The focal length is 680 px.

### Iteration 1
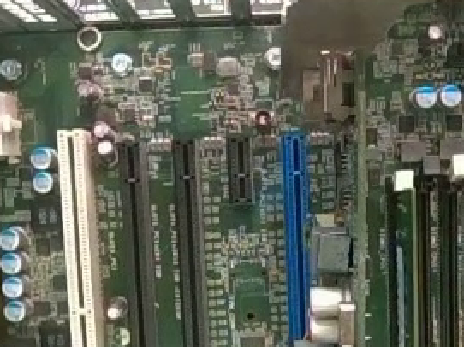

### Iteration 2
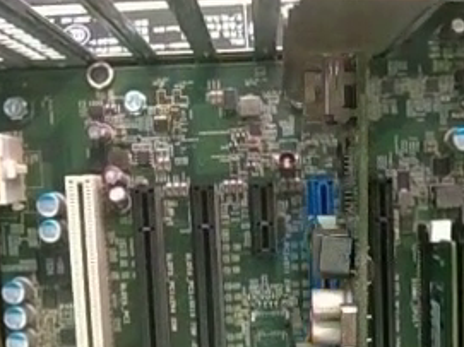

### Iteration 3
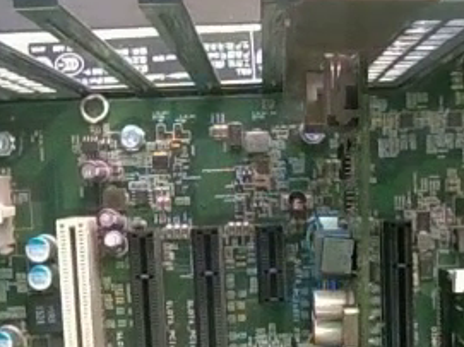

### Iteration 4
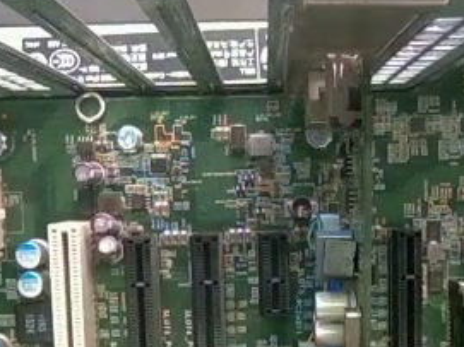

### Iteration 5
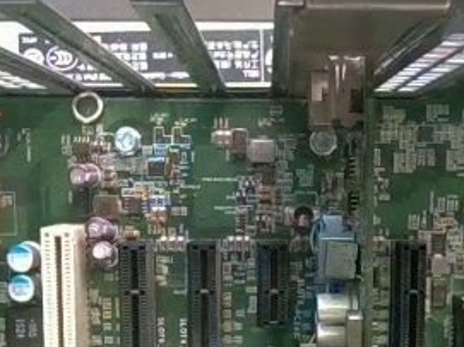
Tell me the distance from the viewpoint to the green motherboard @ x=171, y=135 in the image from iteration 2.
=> Along the camera's viewing axis, the green motherboard @ x=171, y=135 in the image from iteration 2 is 24.3 cm out.
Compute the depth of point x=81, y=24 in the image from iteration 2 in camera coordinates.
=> Looking through the camera, point x=81, y=24 in the image from iteration 2 is about 19.2 cm away.
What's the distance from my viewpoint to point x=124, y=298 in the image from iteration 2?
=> The camera is separated from point x=124, y=298 in the image from iteration 2 by 24.2 cm.
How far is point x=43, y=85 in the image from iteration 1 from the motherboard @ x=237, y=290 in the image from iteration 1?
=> The straight-line distance between point x=43, y=85 in the image from iteration 1 and the motherboard @ x=237, y=290 in the image from iteration 1 is 10.6 cm.
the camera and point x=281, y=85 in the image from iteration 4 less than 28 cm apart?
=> yep
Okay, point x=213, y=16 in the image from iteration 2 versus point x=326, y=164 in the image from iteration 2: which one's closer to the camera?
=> Looking at point x=213, y=16 in the image from iteration 2 and point x=326, y=164 in the image from iteration 2, what sits nearer the lens is point x=213, y=16 in the image from iteration 2.
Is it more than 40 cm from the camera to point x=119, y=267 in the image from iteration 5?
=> nope
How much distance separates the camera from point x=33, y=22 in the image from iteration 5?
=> In camera coordinates, point x=33, y=22 in the image from iteration 5 has a depth of 11.4 cm.
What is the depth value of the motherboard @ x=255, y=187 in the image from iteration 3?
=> The motherboard @ x=255, y=187 in the image from iteration 3 has a depth from the camera of 22.1 cm.
